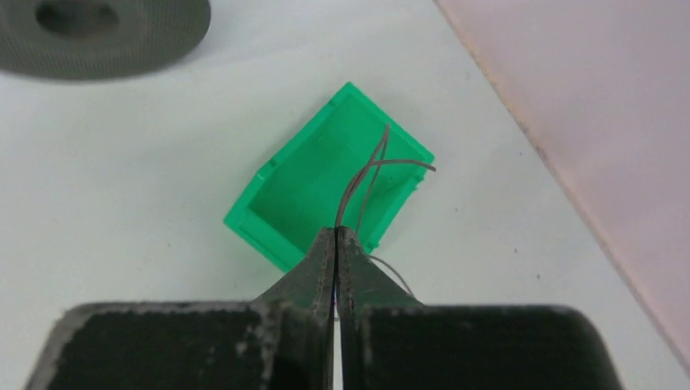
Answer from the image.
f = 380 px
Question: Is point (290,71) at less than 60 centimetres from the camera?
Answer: yes

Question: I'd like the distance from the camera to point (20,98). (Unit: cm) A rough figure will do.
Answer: 35

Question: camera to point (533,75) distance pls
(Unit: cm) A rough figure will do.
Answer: 55

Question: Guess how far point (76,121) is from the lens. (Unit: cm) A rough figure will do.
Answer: 36

